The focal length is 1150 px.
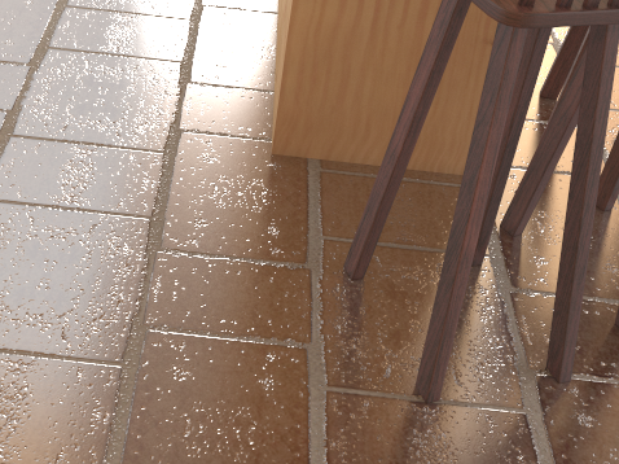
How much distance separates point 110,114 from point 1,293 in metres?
0.81

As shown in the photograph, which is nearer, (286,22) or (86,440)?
(86,440)

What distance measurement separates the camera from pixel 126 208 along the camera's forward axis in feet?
9.08

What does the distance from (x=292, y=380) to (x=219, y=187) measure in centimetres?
70

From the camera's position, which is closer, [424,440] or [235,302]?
[424,440]

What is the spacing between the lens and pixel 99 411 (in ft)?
7.26

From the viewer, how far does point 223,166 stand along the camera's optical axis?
2977 mm

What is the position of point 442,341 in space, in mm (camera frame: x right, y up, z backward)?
(257, -212, -2304)

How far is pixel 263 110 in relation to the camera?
324cm

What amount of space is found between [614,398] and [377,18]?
105 cm

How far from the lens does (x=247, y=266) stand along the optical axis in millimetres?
2649

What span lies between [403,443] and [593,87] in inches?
30.1

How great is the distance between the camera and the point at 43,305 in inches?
96.0

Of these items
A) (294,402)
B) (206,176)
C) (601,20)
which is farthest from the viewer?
(206,176)

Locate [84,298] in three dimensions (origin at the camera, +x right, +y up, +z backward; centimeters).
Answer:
(-49, -15, -248)

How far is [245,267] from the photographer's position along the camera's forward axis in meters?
2.64

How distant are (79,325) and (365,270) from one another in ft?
2.19

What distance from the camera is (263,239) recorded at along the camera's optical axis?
274 centimetres

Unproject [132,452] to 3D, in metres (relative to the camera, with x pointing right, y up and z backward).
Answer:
(-0.33, -0.41, -2.14)

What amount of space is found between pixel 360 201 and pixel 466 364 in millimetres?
606

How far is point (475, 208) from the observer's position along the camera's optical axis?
2.18 meters

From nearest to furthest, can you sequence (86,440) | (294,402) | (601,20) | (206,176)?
(601,20)
(86,440)
(294,402)
(206,176)

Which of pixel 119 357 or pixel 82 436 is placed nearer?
pixel 82 436
